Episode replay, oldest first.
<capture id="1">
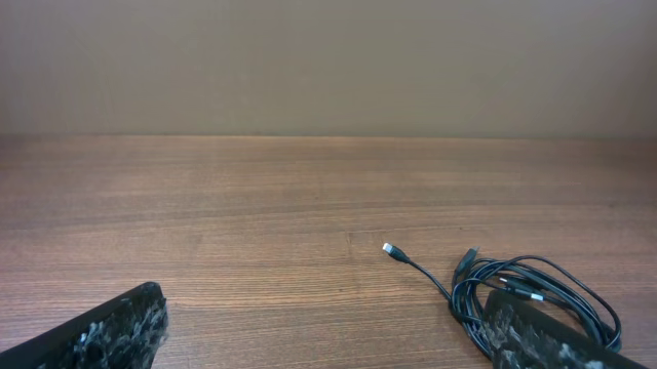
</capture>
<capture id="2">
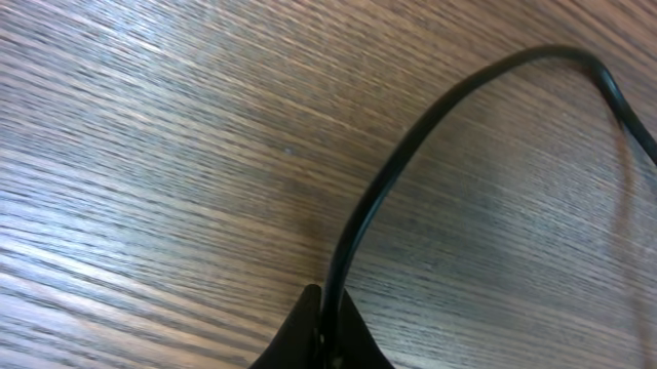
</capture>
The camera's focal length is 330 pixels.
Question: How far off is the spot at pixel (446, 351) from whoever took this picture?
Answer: It's roughly 4.8in from the lens.

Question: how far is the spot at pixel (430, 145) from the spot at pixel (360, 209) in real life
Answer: Best guess: 1.1in.

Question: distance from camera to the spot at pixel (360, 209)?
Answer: 4.0in or so.

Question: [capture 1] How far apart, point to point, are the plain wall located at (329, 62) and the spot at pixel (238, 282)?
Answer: Straight line: 15.7in.

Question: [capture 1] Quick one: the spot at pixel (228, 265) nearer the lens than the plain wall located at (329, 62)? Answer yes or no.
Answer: yes

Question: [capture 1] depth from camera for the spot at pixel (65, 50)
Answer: It's about 20.1in away.

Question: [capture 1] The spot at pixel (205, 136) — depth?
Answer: I'd estimate 23.2in.

